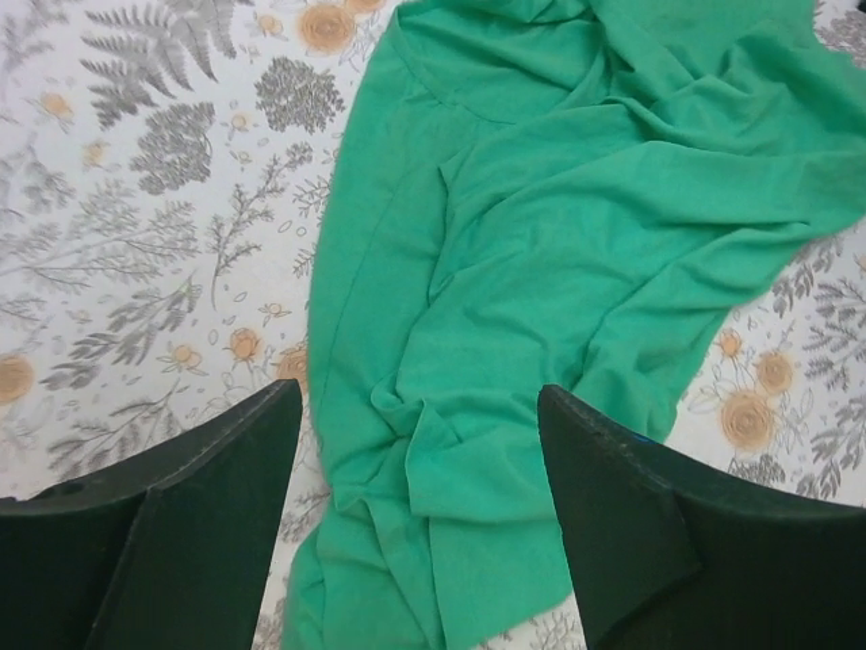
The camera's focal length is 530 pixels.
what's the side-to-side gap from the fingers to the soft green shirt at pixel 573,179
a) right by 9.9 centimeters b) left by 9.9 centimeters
a) right by 9.9 centimeters
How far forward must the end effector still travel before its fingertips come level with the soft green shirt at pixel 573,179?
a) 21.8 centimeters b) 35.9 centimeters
a) 21.8 centimeters
